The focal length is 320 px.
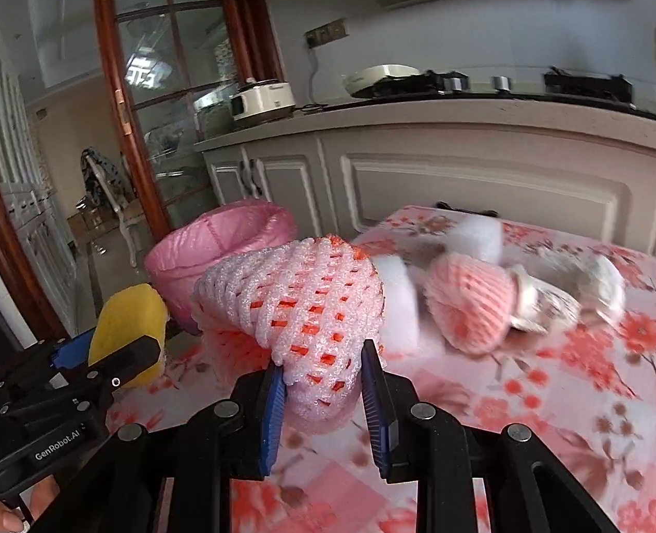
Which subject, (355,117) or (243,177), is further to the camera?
(243,177)

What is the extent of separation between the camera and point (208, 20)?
47.80 inches

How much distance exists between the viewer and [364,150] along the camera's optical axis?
0.667m

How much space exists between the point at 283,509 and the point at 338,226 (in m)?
0.754

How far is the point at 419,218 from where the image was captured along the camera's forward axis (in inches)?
21.76

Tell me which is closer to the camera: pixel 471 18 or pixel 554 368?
pixel 554 368

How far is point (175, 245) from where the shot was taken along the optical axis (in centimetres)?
53.3

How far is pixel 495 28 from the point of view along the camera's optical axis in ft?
2.316

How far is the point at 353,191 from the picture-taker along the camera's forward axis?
76.6 centimetres

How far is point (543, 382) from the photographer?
0.697ft

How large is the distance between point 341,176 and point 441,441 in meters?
0.750

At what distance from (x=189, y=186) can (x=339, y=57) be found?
37.40 inches

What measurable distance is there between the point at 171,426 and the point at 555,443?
33.5cm

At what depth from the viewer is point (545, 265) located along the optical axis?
0.974ft

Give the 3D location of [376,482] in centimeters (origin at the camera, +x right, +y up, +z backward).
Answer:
(3.4, -15.1, -18.4)

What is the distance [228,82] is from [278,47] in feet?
1.082

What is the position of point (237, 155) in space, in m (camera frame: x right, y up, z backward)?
(-0.319, 0.394, -1.057)

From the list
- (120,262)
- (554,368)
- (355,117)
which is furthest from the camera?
(120,262)

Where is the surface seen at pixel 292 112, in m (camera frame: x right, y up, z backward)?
(-0.162, 0.704, -1.332)

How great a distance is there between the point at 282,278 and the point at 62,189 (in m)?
5.817

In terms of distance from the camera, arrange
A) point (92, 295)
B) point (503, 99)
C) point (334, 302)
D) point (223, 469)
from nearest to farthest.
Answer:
point (223, 469), point (334, 302), point (503, 99), point (92, 295)

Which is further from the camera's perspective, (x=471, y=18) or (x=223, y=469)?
(x=471, y=18)

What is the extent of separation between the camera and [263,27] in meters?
1.322
